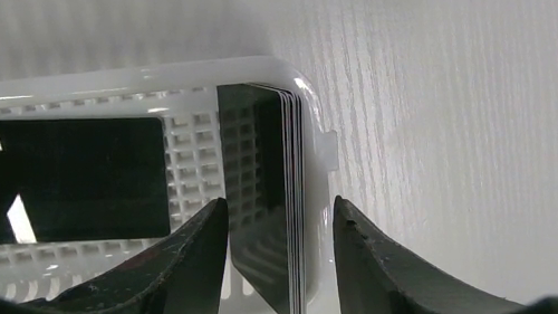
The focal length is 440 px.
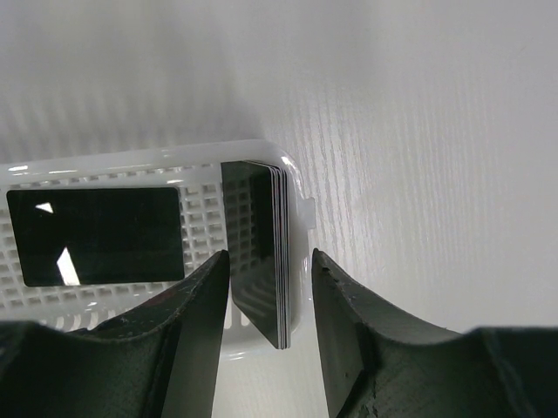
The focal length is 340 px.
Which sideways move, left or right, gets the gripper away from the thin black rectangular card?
right
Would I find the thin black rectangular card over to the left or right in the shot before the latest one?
left
